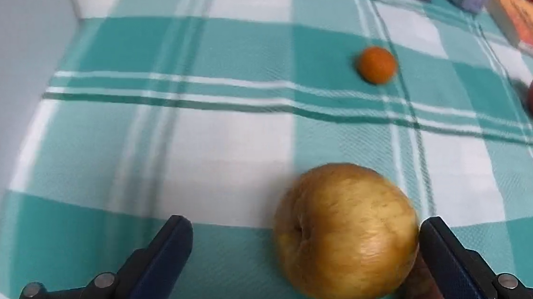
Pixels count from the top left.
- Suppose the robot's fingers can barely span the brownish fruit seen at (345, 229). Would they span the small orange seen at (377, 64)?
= yes
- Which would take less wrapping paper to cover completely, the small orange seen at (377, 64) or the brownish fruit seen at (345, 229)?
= the small orange
